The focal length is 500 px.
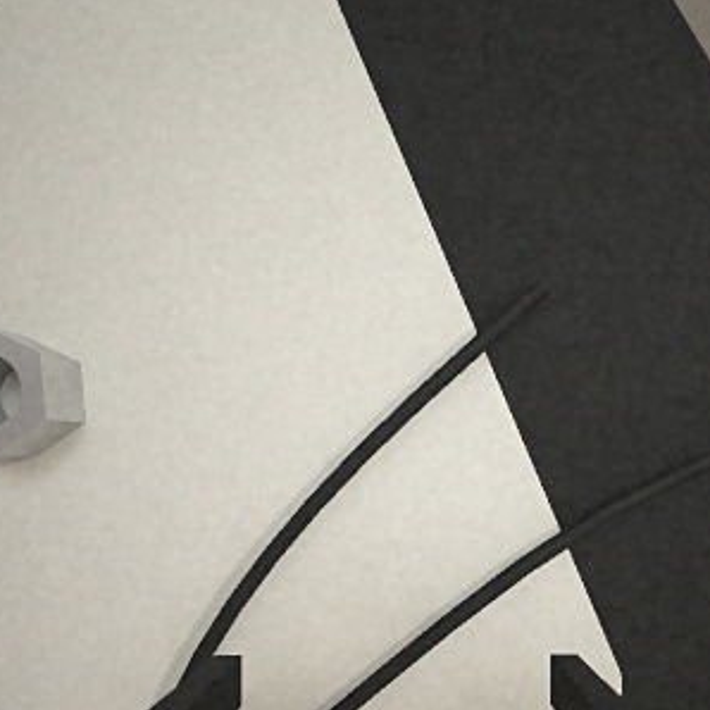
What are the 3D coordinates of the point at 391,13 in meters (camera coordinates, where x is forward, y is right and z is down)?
(0.217, 0.017, -0.119)

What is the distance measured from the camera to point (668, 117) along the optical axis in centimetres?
19.5

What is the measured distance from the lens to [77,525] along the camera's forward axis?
196mm

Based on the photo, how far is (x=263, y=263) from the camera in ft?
0.674

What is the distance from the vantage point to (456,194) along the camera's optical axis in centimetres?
20.1

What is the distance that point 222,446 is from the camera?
194mm

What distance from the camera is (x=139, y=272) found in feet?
0.693

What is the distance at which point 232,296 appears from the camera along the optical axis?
0.205m

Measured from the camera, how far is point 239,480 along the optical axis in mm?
191

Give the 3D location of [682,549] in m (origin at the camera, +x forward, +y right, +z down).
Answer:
(0.163, 0.122, 0.072)

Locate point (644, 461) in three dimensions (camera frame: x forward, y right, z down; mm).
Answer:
(172, 108, 40)

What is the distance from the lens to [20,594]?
0.194 meters
